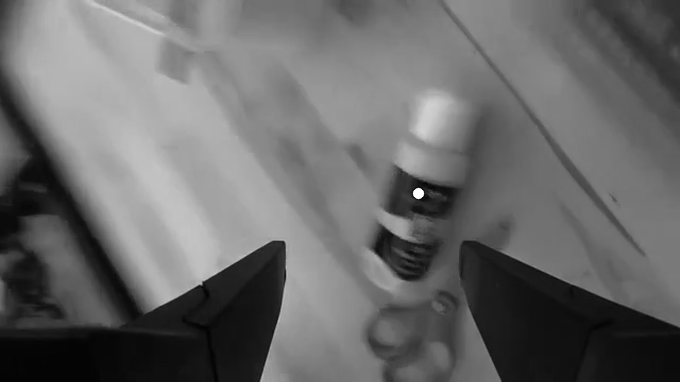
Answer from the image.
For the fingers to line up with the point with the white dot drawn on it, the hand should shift 2 centimetres right.
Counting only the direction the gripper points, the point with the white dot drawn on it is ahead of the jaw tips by 5 centimetres.
